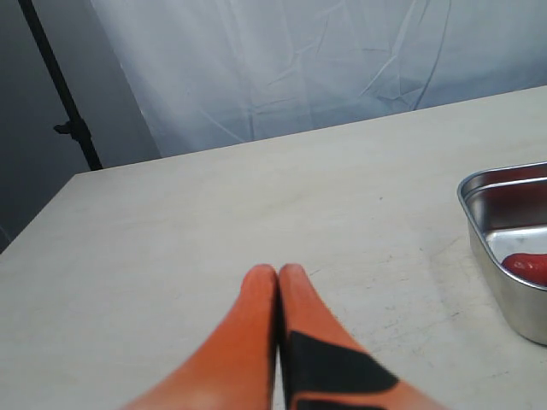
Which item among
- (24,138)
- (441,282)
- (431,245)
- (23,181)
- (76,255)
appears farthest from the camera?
(23,181)

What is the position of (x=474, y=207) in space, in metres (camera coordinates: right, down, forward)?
(0.179, 0.019, 0.376)

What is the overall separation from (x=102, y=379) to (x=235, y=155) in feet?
1.314

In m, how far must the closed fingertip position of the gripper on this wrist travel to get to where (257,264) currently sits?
0.322

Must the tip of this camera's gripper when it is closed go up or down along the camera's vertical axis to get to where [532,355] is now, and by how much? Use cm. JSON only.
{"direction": "down", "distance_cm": 8.6}

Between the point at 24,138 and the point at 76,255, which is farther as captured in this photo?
the point at 24,138

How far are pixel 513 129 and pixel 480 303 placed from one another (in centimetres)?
32.3

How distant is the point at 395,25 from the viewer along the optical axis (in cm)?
67.5

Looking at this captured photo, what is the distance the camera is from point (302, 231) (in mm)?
472

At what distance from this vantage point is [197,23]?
0.689 metres

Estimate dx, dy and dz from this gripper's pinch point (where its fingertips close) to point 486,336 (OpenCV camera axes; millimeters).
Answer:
(157, 80, 195)

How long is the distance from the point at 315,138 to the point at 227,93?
7.53 inches

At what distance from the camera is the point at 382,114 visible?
2.484ft

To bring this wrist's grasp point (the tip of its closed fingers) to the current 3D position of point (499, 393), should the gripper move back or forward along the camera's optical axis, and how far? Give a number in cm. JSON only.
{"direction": "forward", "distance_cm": 15.7}

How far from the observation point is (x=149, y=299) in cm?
42.7

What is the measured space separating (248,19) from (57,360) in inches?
21.35

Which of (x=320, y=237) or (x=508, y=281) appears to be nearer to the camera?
(x=508, y=281)

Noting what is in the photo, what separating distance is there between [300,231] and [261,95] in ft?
1.166

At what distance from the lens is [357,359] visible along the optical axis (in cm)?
7.2

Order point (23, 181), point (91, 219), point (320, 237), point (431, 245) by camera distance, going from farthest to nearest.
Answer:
point (23, 181), point (91, 219), point (320, 237), point (431, 245)

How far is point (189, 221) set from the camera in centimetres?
53.6

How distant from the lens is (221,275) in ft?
1.425

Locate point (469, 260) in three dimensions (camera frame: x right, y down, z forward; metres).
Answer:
(0.177, 0.068, 0.382)

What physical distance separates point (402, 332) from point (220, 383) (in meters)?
0.301

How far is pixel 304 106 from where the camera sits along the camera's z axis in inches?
29.79

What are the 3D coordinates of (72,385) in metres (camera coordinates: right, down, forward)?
(-0.167, 0.167, 0.355)

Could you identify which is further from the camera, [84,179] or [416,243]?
[84,179]
